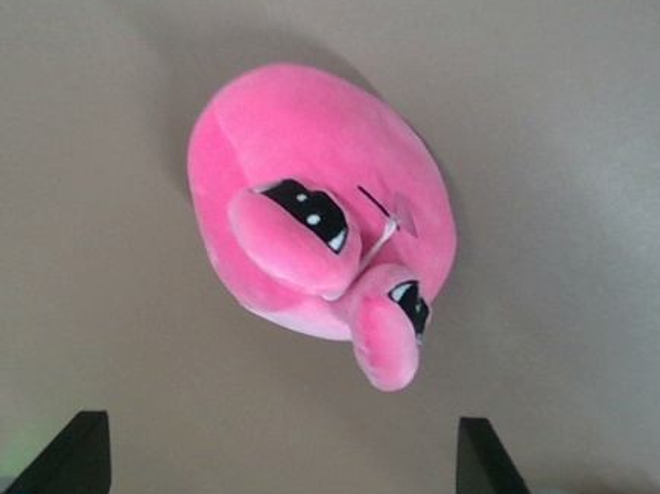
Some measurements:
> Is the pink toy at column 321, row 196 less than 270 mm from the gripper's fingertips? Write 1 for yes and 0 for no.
1
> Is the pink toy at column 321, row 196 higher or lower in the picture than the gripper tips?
higher
